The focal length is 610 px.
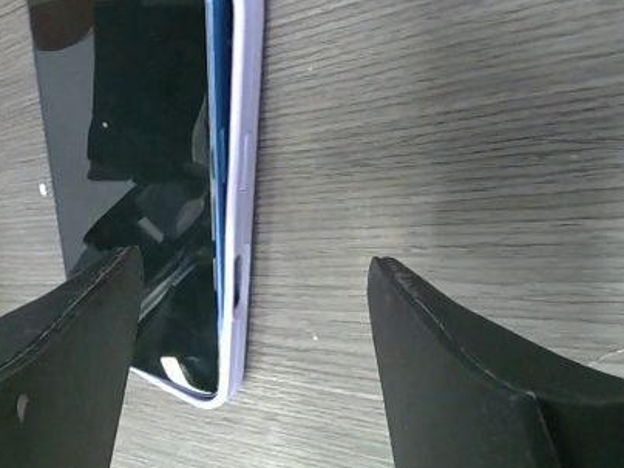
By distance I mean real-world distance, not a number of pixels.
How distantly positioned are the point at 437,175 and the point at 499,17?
0.040 m

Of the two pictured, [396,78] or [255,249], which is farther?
[255,249]

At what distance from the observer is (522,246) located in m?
0.151

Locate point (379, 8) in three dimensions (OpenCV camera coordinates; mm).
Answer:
(17, -56, 149)

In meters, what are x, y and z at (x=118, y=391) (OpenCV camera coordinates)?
(-0.040, 0.033, 0.125)

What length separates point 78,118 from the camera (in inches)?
7.38

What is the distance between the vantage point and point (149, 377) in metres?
0.221

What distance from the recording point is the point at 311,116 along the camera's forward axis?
16.8 centimetres

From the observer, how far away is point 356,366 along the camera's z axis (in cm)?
19.0

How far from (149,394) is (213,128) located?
0.446 feet

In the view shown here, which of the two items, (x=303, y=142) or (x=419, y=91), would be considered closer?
(x=419, y=91)

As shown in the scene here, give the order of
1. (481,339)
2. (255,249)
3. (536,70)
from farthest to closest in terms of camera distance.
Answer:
(255,249) → (536,70) → (481,339)

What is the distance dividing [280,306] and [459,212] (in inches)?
2.73

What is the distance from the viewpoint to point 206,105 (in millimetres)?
161

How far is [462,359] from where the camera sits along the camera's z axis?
0.085 meters

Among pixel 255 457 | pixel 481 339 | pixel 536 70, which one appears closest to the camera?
pixel 481 339

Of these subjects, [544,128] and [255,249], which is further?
[255,249]

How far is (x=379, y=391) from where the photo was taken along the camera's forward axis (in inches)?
7.44

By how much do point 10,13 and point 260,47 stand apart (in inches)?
4.71

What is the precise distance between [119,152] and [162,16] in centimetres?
4.7

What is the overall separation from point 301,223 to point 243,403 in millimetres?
80

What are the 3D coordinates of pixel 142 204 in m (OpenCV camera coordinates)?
(-0.054, -0.009, 0.188)

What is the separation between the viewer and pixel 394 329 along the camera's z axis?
0.121 metres
